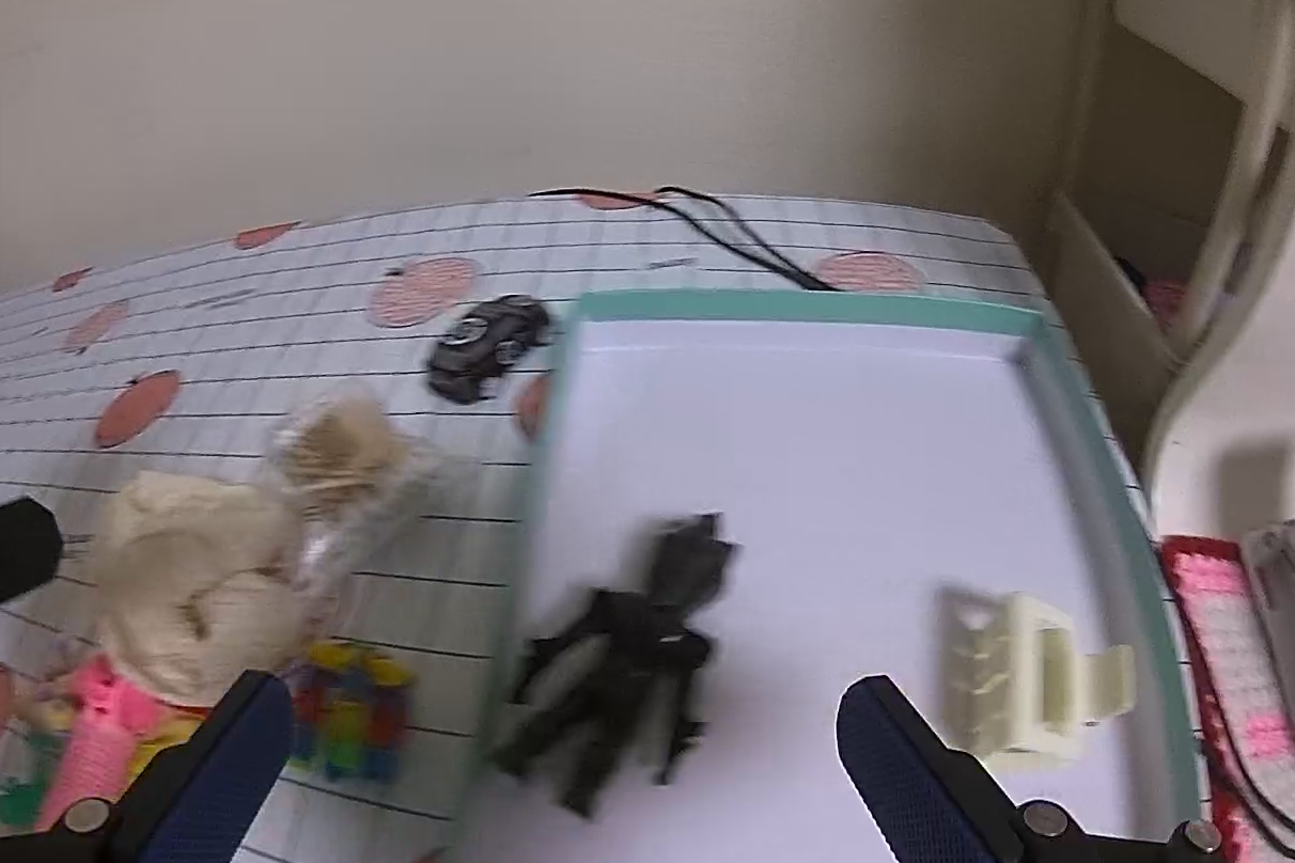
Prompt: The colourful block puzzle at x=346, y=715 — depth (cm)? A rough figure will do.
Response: 17 centimetres.

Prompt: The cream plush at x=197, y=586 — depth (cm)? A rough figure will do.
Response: 21 centimetres.

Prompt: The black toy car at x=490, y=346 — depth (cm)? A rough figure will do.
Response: 27 centimetres.

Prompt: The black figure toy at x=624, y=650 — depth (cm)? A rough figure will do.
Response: 18 centimetres.

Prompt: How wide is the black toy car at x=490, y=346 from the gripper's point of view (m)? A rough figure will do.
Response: 0.03 metres.

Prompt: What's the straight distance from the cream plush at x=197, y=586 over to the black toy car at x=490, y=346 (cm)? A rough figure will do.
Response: 15 centimetres.

